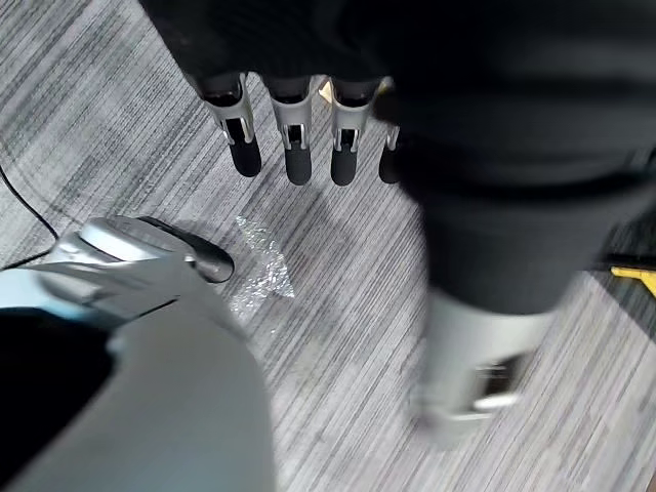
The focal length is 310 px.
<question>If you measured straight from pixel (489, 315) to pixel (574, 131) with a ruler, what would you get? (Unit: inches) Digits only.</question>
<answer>2.5</answer>
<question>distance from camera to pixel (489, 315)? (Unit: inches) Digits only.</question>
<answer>4.2</answer>
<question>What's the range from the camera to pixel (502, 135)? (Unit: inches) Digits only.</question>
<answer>2.6</answer>
